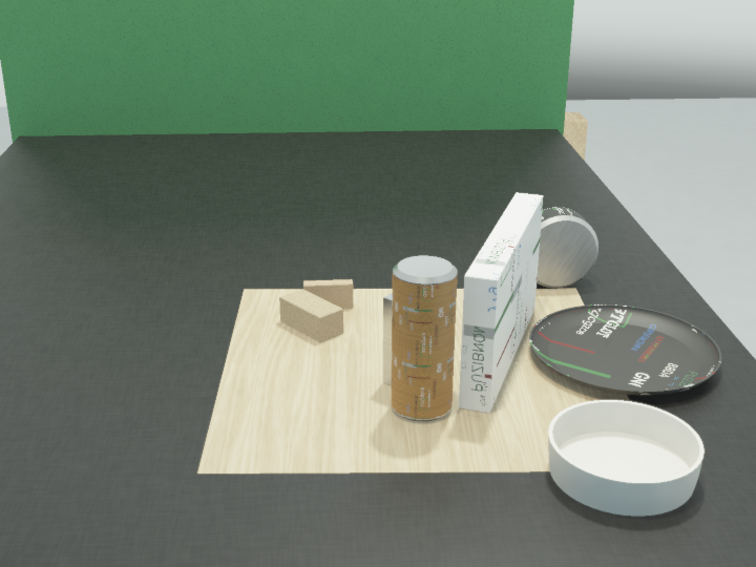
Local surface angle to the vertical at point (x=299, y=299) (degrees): 89
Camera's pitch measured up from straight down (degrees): 66
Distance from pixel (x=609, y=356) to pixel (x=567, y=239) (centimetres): 17.0
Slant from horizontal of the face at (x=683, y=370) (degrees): 0
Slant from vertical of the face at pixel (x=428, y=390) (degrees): 0
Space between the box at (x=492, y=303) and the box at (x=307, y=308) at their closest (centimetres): 14.3
